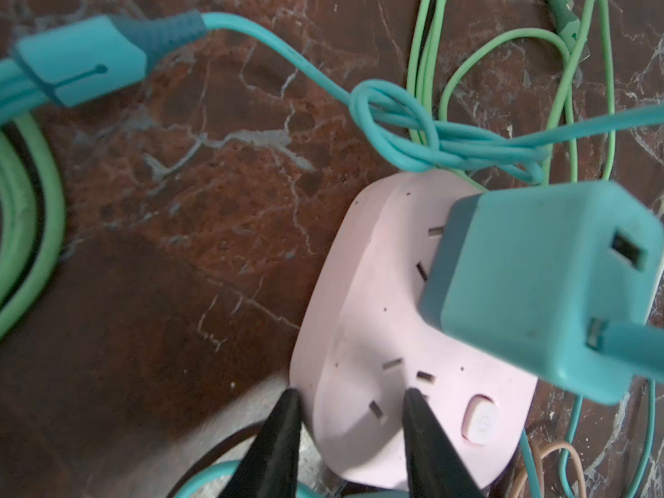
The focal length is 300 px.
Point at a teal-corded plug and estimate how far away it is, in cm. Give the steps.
Pixel: (545, 262)
Edge pixels: (517, 366), (577, 183)
Size in pixels = √((577 - 517)² + (366 - 183)²) = 193 px
Real size ≈ 3.8 cm
Distance from the camera = focal length × real size / size in pixels = 300 × 3.8 / 193 = 5.9 cm
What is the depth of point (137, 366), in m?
0.09
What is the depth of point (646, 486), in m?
0.24
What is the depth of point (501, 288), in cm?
7.1
